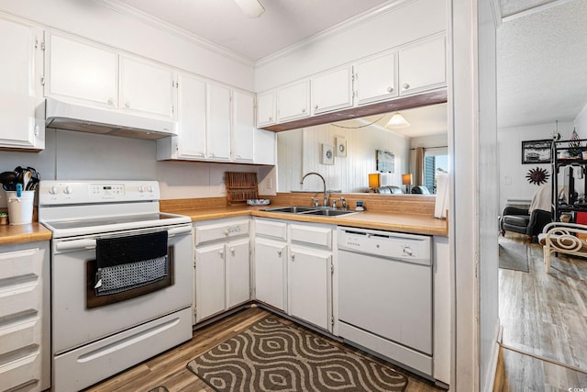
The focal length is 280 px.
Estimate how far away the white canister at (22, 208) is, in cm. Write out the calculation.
Edges: (22, 190), (22, 225)
True size ≈ 20.7 cm
Apparent size = 225 − 190 = 35 px
Depth = focal length × true size / apparent size = 280 × 20.7 / 35 = 165.6 cm
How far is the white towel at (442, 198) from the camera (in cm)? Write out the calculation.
Edges: (442, 171), (440, 219)
True size ≈ 31.8 cm
Apparent size = √((442 − 440)² + (219 − 171)²) = 48 px
Depth = focal length × true size / apparent size = 280 × 31.8 / 48 = 185.5 cm
